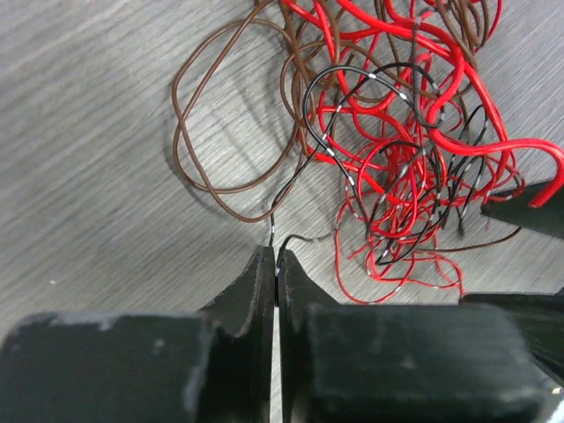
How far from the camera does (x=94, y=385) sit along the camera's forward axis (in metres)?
0.030

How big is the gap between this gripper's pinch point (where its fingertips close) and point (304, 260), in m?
0.027

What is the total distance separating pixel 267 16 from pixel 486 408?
6.05 inches

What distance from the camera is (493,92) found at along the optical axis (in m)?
0.211

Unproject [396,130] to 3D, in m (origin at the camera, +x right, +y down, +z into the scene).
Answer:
(0.060, -0.043, 0.181)

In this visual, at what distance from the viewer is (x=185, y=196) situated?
14.2cm

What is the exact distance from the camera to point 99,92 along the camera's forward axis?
0.122 meters

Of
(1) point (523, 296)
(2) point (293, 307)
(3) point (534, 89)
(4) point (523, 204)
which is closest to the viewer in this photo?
(2) point (293, 307)

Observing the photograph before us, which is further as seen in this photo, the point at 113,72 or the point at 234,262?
the point at 234,262

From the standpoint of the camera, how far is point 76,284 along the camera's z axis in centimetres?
13.0

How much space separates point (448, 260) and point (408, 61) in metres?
0.121

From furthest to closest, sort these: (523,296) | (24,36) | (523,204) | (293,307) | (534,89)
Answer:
(534,89), (523,204), (523,296), (24,36), (293,307)

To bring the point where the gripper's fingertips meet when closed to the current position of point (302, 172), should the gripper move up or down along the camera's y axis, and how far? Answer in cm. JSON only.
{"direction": "up", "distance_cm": 3.8}

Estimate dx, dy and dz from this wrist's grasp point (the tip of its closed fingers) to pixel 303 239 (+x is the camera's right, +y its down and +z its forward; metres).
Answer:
(0.013, -0.006, 0.020)

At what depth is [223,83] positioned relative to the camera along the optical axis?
141mm

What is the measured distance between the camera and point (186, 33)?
0.131 metres

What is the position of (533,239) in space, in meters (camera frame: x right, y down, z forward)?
(0.188, 0.019, 0.256)

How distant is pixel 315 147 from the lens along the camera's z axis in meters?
0.159

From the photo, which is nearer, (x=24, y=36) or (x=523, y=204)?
(x=24, y=36)

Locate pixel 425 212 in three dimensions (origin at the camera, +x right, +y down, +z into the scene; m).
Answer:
(0.079, 0.000, 0.192)

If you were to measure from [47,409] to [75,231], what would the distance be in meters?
0.114

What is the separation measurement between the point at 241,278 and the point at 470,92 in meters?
0.182

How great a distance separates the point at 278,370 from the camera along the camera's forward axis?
17.6 cm

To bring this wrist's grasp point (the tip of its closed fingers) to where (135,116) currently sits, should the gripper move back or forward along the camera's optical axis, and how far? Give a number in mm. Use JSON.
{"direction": "back", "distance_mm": 21}

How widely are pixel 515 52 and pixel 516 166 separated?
0.072m
